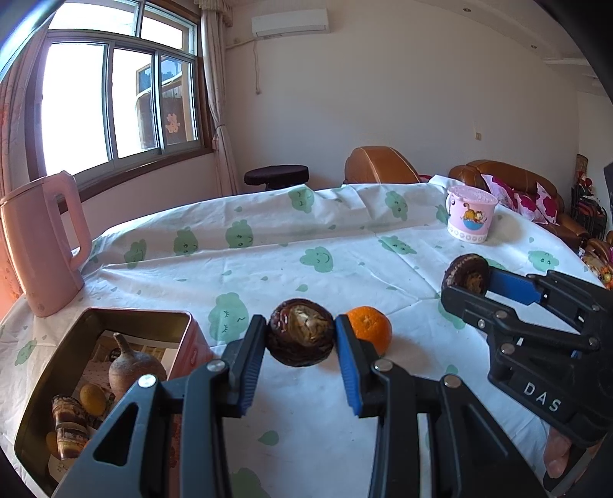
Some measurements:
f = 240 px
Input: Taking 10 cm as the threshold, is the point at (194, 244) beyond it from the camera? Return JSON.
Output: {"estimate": true}
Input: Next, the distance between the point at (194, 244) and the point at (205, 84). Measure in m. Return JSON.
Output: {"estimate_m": 2.223}
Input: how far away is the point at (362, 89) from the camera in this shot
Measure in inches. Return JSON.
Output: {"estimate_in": 71.8}
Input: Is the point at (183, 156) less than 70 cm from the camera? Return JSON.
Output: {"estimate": false}
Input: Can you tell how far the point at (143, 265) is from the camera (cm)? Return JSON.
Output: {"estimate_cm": 31.4}
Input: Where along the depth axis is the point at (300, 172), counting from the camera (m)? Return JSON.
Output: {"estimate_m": 1.917}
